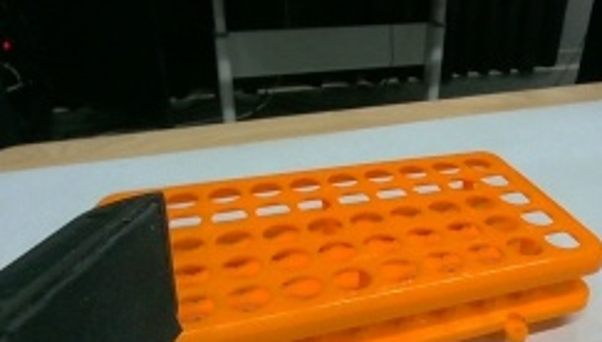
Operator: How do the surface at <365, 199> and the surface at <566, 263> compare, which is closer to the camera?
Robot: The surface at <566, 263>, by the look of it.
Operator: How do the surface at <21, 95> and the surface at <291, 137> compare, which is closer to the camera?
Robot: The surface at <291, 137>, by the look of it.
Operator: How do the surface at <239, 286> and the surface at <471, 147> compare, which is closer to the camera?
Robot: The surface at <239, 286>, by the look of it.
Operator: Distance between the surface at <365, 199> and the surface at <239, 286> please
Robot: That's roughly 9.9 cm.
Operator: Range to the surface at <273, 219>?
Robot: The camera is 28.6 cm from the surface at <273, 219>.
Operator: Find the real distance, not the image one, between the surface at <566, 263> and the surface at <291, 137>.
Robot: I get 33.3 cm.
